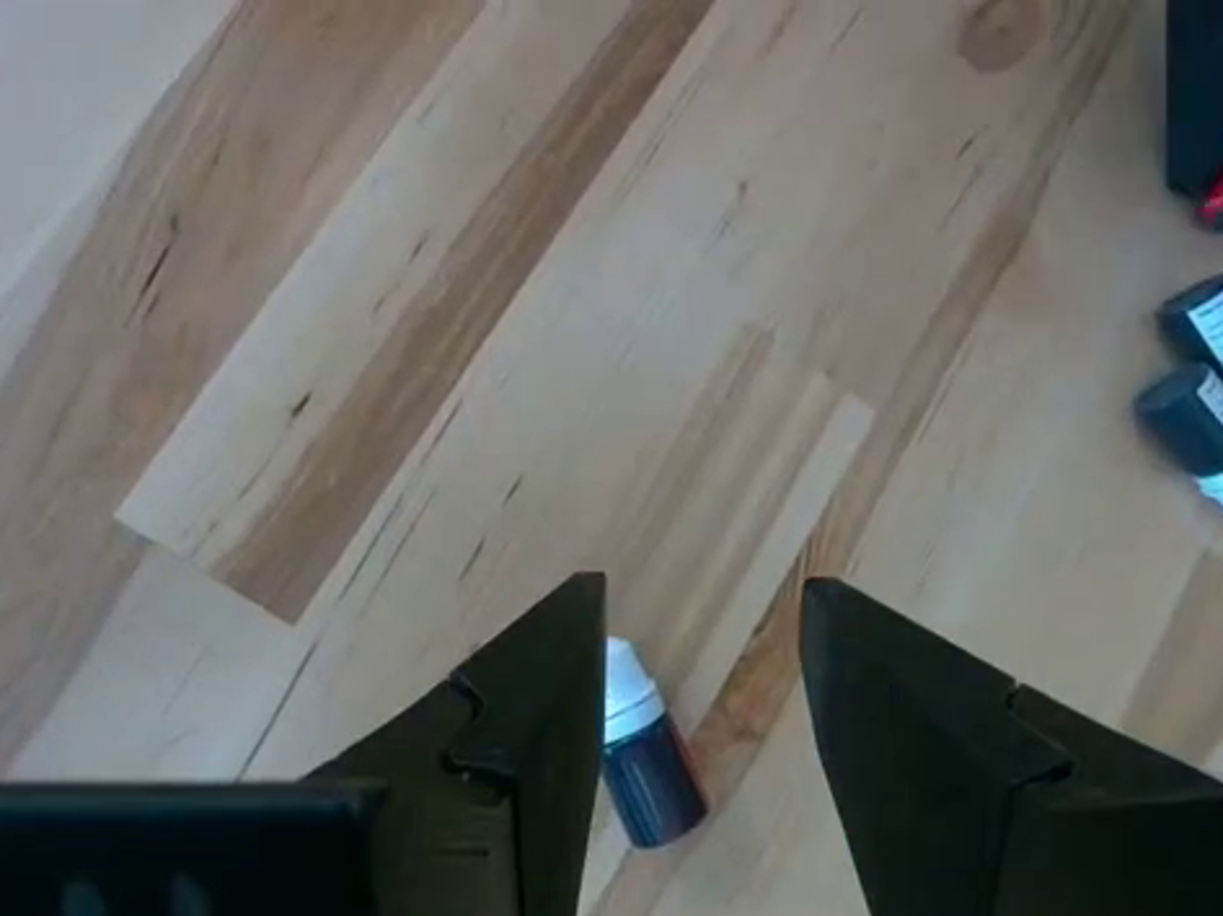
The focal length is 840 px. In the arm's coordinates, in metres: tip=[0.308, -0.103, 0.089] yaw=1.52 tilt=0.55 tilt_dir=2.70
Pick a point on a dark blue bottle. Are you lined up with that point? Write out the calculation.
Dark blue bottle: pixel (642, 751)
Spot straight below the gripper: (603, 613)
Error right in the picture ≈ 0.006 m
Error up in the picture ≈ -0.028 m
Picture right, in the arm's axes = (cos(yaw), sin(yaw)) = (cos(1.52), sin(1.52)) = (0.051, 0.999)
Picture up, in the arm's axes = (-sin(yaw), cos(yaw)) = (-0.999, 0.051)
Move = error right × picture right + error up × picture up = 0.006 × (0.051, 0.999) + (-0.028) × (-0.999, 0.051) = (0.028, 0.005) m
Goal = tip + move = (0.308, -0.103) + (0.028, 0.005) = (0.336, -0.098) m
Length of the move = √(0.028² + 0.005²) = 0.028 m
Lined up (within 0.02 m)? 0.028 ≥ 0.02, so no
